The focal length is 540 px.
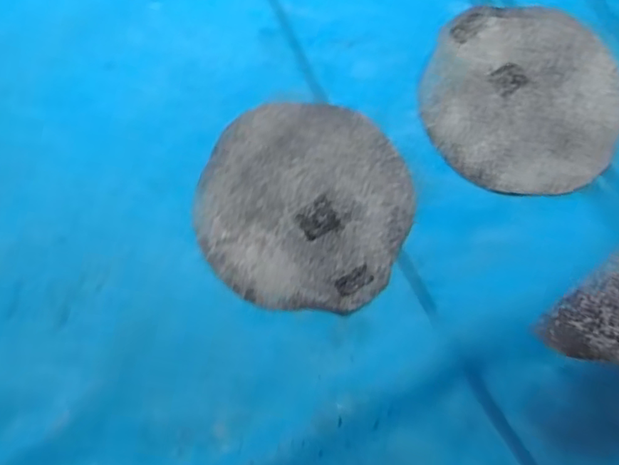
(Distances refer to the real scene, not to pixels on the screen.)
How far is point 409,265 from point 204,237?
5.60 inches

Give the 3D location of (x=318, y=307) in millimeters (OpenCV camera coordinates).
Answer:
(6, 50, 364)

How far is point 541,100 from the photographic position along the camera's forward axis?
412mm

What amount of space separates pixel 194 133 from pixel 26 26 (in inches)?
6.00

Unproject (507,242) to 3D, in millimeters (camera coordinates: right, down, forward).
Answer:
(135, 7, 382)

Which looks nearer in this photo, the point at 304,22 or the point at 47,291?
the point at 47,291

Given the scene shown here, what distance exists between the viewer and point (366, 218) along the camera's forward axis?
0.379 m

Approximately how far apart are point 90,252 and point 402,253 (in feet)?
0.704

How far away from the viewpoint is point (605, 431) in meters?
0.357

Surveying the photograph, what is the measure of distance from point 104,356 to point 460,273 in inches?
9.64

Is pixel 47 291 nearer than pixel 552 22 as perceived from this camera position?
Yes

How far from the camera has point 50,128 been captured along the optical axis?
376mm

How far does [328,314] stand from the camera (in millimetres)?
364

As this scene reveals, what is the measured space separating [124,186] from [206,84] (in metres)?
0.096

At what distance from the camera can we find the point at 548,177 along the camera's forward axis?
400 mm

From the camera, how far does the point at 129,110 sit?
384mm

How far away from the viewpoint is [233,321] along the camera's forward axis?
0.358m

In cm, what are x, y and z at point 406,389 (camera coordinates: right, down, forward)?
(6.1, 10.0, 35.1)

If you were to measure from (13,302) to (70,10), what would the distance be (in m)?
0.220

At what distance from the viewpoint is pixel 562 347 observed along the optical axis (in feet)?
0.992

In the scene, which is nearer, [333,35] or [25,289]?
[25,289]
